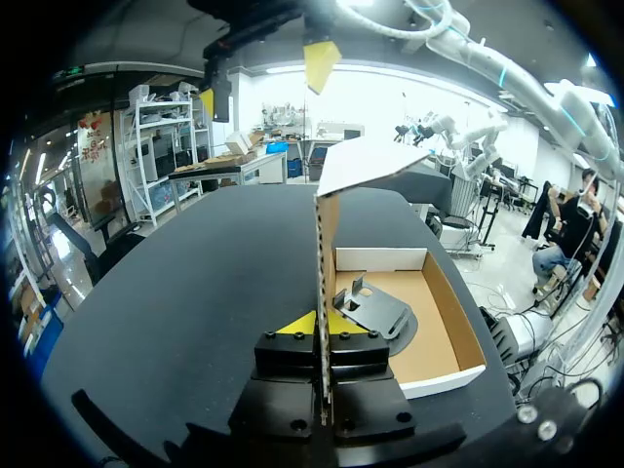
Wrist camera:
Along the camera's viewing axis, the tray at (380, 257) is 304mm out.
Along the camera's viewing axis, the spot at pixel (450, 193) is 1073mm out.
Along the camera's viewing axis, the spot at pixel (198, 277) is 288mm out.
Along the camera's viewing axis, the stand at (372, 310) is 223mm out.
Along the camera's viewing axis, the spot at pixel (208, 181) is 3121mm out.
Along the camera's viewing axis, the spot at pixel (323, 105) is 3814mm out.
